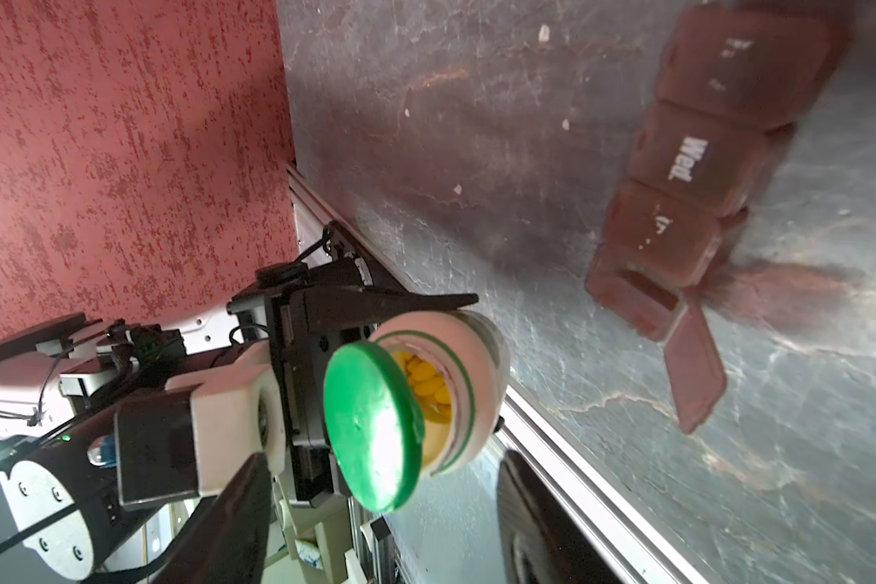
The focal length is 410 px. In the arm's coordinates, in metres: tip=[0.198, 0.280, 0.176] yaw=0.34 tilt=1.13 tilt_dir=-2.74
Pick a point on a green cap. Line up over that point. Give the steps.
Green cap: at (374, 418)
Spot straight below the gripper: (408, 463)
Gap right in the picture ~ -0.013 m
Gap up in the picture ~ 0.003 m
Picture right, in the arm's axes = (cos(yaw), sin(yaw)) = (cos(0.34), sin(0.34)) = (0.943, 0.333)
Picture up, in the arm's axes = (-sin(yaw), cos(yaw)) = (-0.333, 0.943)
Move = gap right * picture right + gap up * picture up = -0.013 * (0.943, 0.333) + 0.003 * (-0.333, 0.943) = (-0.013, -0.002) m
Goal = tip + move = (0.198, 0.280) + (-0.013, -0.002) = (0.185, 0.278) m
Distance to move = sqrt((-0.013)**2 + (-0.002)**2) = 0.013 m
Lined up to begin with (within 0.02 m)? 0.013 < 0.02, so yes
